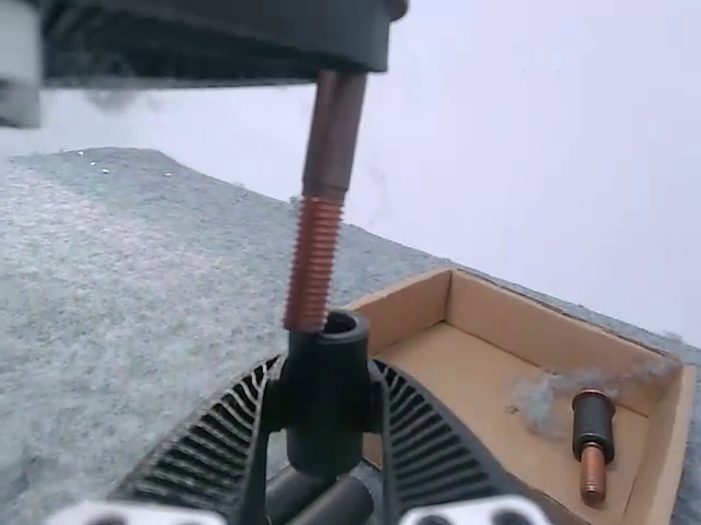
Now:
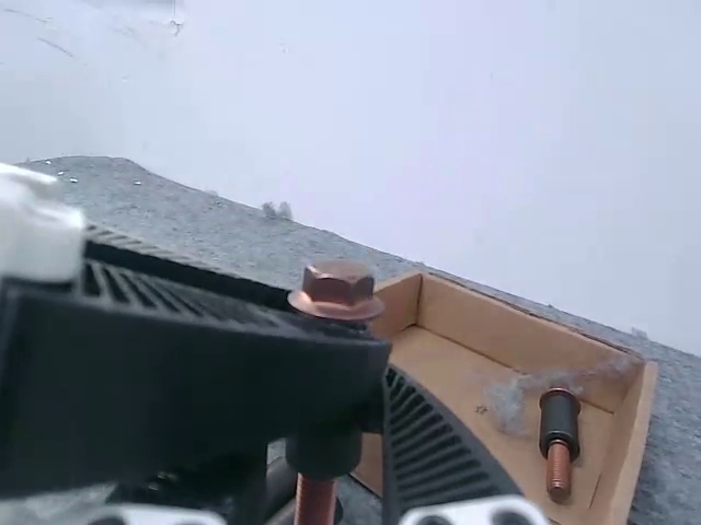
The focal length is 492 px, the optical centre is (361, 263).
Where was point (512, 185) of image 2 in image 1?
[544, 181]
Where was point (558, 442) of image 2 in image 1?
[592, 445]
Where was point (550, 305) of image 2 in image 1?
[580, 305]
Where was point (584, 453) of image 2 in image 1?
[619, 457]
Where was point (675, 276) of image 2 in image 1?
out of view
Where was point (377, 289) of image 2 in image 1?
[404, 285]
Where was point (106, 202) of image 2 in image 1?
[137, 193]
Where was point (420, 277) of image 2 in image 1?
[449, 273]
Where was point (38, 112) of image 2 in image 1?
[71, 103]
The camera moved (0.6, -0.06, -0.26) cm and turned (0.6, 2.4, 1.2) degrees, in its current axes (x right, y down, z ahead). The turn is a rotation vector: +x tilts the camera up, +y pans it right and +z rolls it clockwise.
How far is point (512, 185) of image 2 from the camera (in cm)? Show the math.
In image 1: (544, 181)
Lens distortion: small
Without the rotation = (544, 181) rotated by (-0.6, -2.4, -1.2) degrees = (519, 184)
Disparity in x = 519 - 512 = 7 px, too small to triangulate
Depth ≈ 44.9 cm
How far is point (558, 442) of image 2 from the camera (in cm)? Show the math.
In image 1: (592, 445)
Lens distortion: small
Without the rotation = (592, 445) rotated by (-0.6, -2.4, -1.2) degrees = (572, 443)
Disparity in x = 572 - 558 = 14 px
Pixels from centre = 572 - 361 = 211 px
Depth = (focal length · move right - pixels from centre · move ahead) / disparity = (492 · 0.6 - 211 · (-0.26)) / 14 = (295.2 - (-54.86)) / 14 = 350.06 / 14 = 25.0 cm
